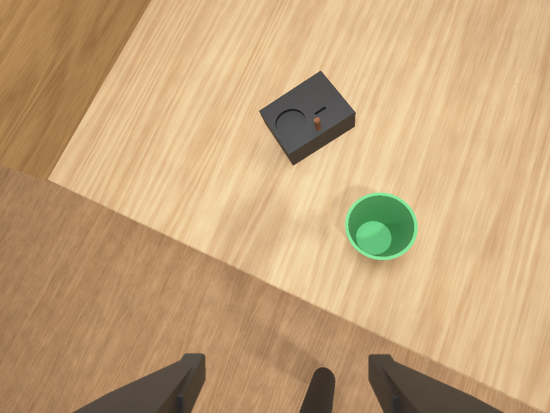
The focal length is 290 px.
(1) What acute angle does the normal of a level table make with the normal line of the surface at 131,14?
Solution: 90°
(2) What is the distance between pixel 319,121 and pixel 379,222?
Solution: 14.4 cm
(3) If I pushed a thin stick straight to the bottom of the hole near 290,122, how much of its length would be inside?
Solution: 0.5 cm
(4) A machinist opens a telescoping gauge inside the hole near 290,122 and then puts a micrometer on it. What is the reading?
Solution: 4.1 cm
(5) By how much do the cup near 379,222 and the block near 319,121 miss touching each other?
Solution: 11.2 cm
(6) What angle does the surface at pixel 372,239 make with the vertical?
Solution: 90°
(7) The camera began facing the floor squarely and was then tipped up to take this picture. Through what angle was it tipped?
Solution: 20°
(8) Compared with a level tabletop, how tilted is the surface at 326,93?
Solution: 0°
